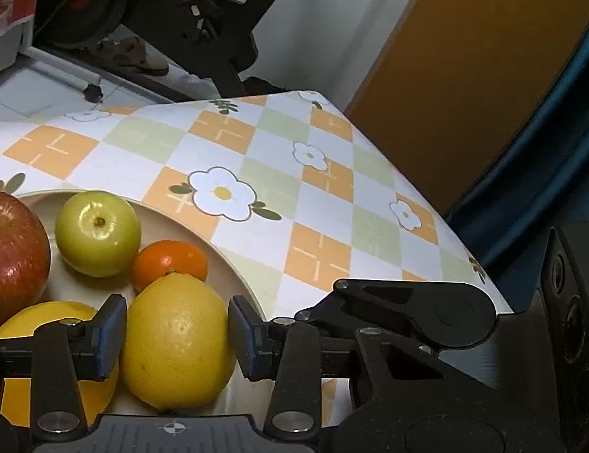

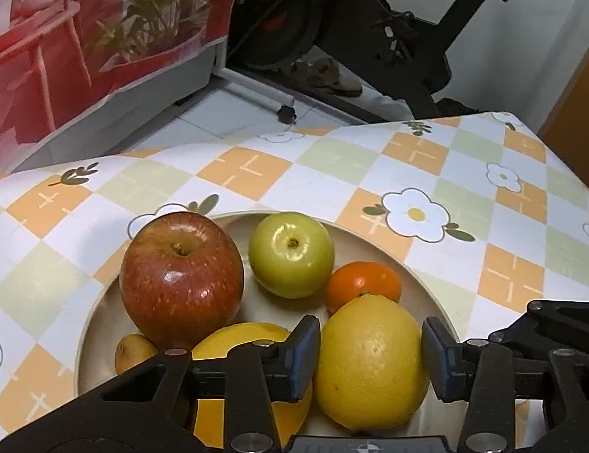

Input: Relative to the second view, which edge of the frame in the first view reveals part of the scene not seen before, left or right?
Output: right
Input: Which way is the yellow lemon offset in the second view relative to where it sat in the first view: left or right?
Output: right
